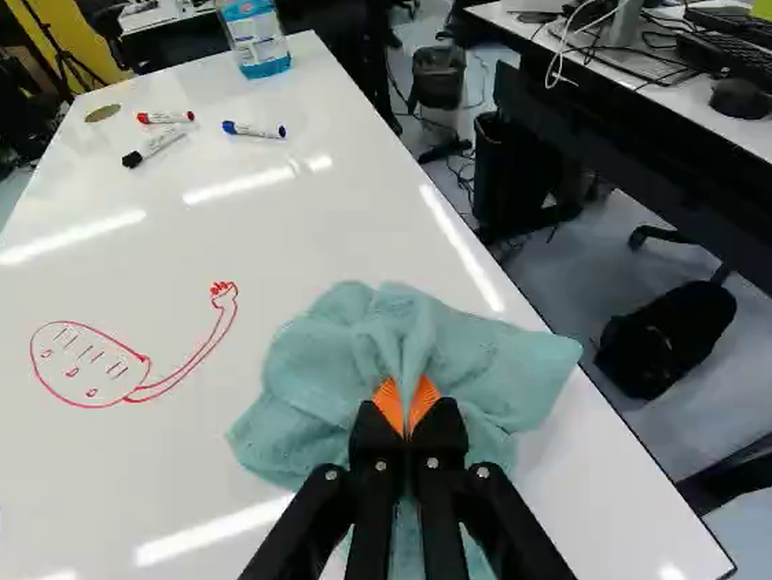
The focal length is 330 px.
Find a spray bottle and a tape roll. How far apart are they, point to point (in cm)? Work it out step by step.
Spray bottle: at (253, 37), depth ≈ 62.2 cm
Tape roll: at (102, 113), depth ≈ 65.1 cm
Difference across the image ≈ 35.0 cm
Depth difference = 65.1 − 62.2 = 2.9 cm
Total distance = √(difference across the image² + depth difference²) = √(35.0² + 2.9²) = 35.1 cm
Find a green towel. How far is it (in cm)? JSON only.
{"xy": [322, 363], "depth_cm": 20.4}
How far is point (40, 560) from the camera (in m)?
0.202
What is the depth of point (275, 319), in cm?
31.2
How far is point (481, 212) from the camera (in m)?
1.452
